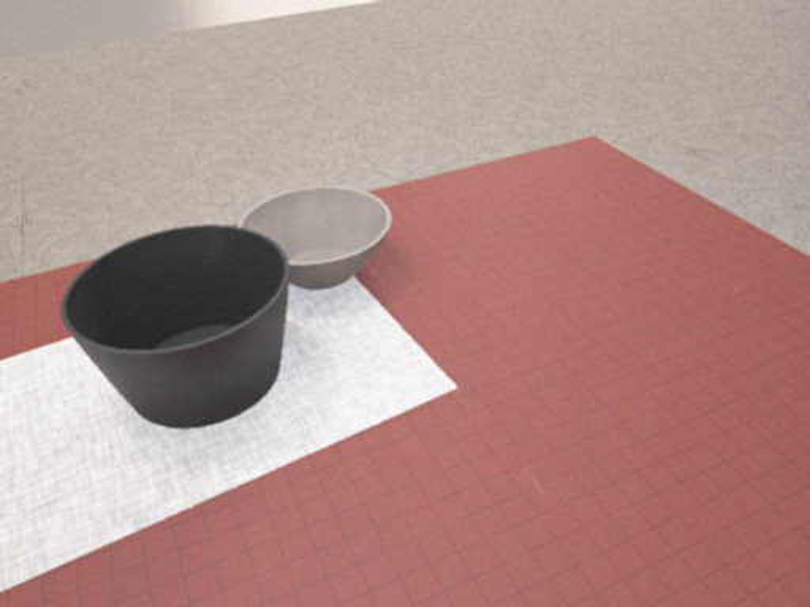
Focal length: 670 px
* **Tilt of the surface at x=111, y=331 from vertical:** 13°
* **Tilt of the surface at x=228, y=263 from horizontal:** 78°
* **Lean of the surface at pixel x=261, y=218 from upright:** 28°
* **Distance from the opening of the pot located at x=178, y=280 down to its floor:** 3.7 inches
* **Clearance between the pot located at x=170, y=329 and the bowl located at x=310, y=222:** 0.9 inches
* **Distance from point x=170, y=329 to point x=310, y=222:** 7.8 inches
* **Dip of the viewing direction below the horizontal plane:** 37°
